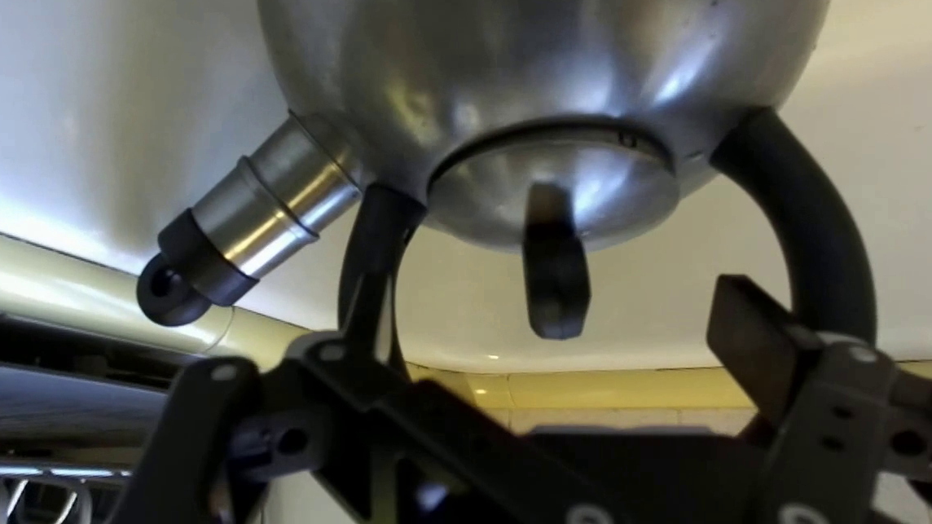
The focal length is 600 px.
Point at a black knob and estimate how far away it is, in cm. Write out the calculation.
Position in the image: (557, 288)
Edges: (549, 184), (562, 339)
Apparent span = sqrt((562 - 549)**2 + (339 - 184)**2) = 156 px
Physical span ~ 4.3 cm
Depth = focal length * physical span / apparent span = 600 * 4.3 / 156 = 16.5 cm
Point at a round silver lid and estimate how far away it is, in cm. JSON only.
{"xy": [472, 190], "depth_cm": 16.2}
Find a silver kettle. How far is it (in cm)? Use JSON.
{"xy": [546, 26], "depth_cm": 13.4}
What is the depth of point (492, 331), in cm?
36.8
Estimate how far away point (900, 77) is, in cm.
29.5
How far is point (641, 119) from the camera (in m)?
0.149
